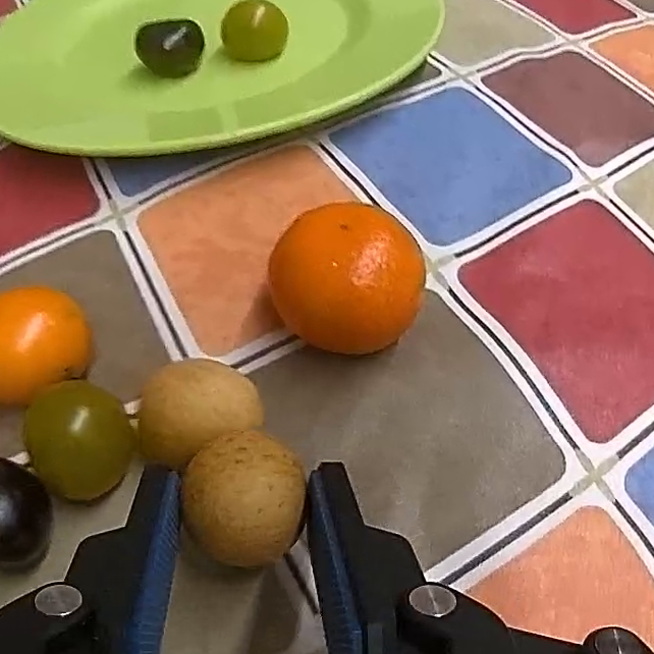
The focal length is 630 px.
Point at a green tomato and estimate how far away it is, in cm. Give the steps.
Position in the image: (78, 439)
Endpoints: (35, 396), (120, 481)
Size in pixels = √((120 - 35)² + (481 - 396)²) = 120 px
Physical size ≈ 2.8 cm
Distance from the camera = focal length · physical size / size in pixels = 630 · 2.8 / 120 = 14.7 cm
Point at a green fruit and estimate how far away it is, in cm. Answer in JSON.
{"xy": [255, 30], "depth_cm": 24.0}
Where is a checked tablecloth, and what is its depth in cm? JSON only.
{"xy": [642, 243], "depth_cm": 17.5}
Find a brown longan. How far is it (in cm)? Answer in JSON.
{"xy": [244, 495], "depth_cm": 11.2}
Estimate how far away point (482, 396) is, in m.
0.15
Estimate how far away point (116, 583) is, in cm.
8.3
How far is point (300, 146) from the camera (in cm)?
22.1
